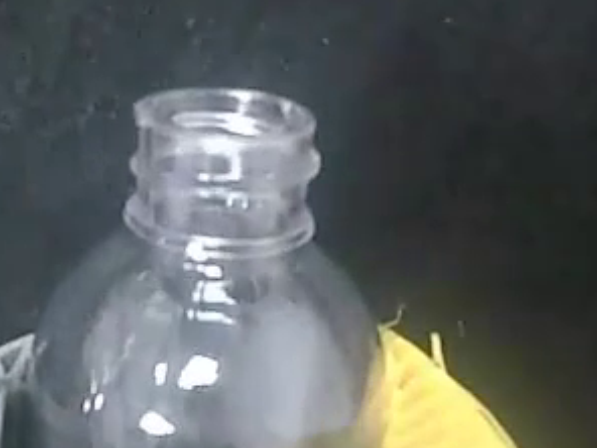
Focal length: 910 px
**Question:** Taking depth into account, what's the distance between the spot at pixel (140, 89) and the spot at pixel (390, 158)?
A) 5 centimetres
B) 8 centimetres
**Answer:** A

**Question:** So how far away from us is the spot at pixel (408, 336) in this picture?
A) 11 centimetres
B) 17 centimetres
**Answer:** B

**Question:** What's the depth of the spot at pixel (390, 158) in this frame?
A) 48 centimetres
B) 10 centimetres
C) 17 centimetres
D) 28 centimetres
**Answer:** C

**Question:** Depth to the spot at pixel (591, 182), please.
A) 35 centimetres
B) 73 centimetres
C) 17 centimetres
D) 8 centimetres
**Answer:** C

